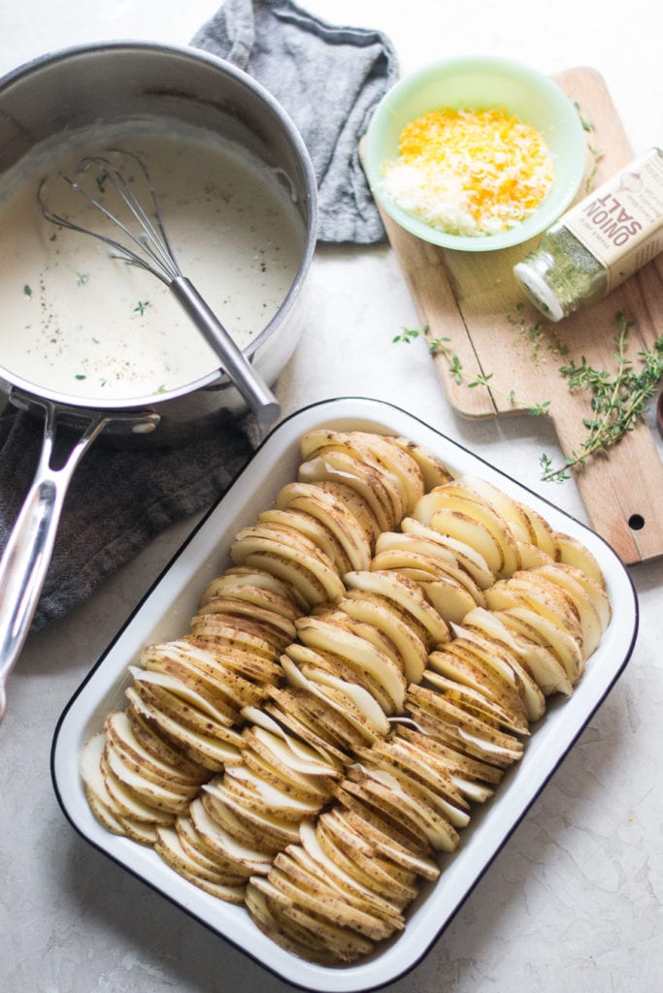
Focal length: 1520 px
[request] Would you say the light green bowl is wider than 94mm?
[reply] Yes.
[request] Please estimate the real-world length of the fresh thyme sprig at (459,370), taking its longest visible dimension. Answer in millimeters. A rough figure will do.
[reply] 116
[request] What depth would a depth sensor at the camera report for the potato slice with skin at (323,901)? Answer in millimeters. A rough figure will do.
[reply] 906
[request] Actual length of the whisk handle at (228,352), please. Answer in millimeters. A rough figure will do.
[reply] 103
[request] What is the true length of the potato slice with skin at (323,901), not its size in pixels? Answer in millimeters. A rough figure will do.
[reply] 79
